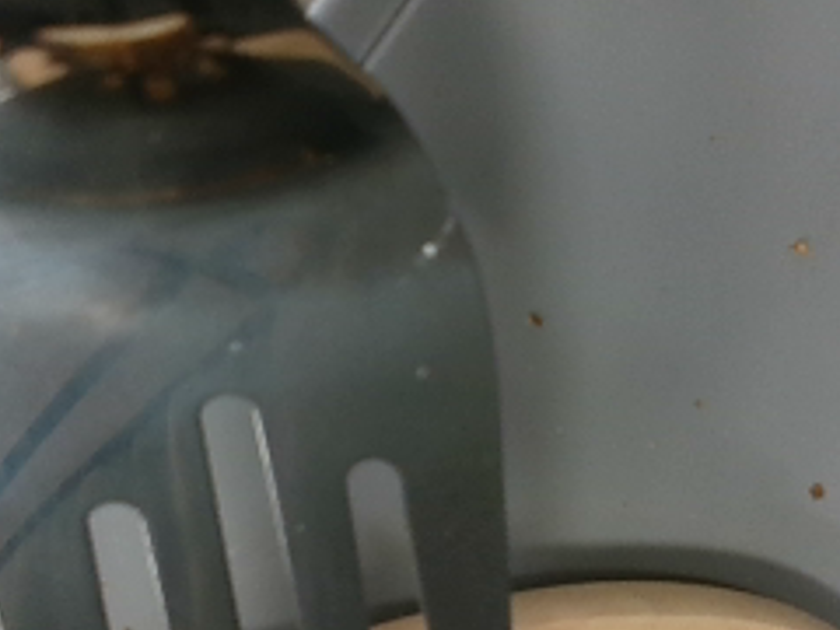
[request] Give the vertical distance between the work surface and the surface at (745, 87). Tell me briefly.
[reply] The surface at (745, 87) is 0.0 centimetres above the work surface.
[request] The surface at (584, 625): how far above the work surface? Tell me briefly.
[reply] Measured up from the work surface, the surface at (584, 625) is at 1.6 centimetres.
